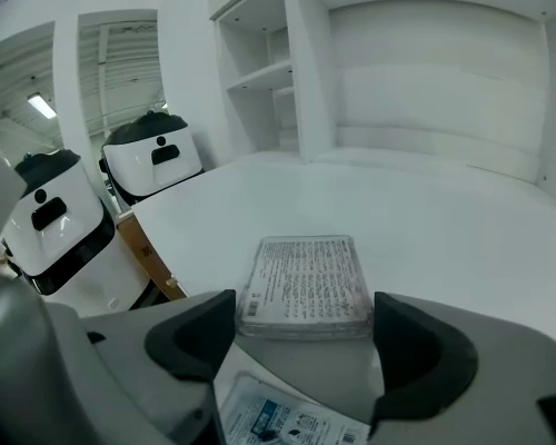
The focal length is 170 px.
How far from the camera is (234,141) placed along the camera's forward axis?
55.7 centimetres

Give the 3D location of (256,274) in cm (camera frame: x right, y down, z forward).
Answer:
(-1.7, 3.9, 12.5)

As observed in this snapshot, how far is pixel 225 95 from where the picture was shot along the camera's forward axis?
1.493ft

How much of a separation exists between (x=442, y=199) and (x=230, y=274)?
0.292 metres

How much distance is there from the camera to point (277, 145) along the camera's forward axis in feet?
2.260

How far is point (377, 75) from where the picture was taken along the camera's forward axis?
0.344 metres

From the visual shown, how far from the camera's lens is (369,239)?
14.7 centimetres

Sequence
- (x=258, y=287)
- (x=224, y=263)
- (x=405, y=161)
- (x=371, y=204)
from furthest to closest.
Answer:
(x=405, y=161) → (x=371, y=204) → (x=224, y=263) → (x=258, y=287)

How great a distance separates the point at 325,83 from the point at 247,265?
1.700 feet

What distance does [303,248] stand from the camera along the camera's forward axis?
0.141m

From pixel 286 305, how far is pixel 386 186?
246 mm

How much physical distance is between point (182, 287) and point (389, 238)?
0.653 ft

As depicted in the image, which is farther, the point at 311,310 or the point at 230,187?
the point at 230,187

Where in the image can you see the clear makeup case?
(306, 286)

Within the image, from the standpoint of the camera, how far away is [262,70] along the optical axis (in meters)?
0.338

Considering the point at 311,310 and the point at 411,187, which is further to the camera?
the point at 411,187

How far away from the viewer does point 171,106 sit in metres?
1.226

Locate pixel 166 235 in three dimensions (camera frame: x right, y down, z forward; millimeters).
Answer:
(-159, 20, 221)

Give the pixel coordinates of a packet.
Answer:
(283, 429)
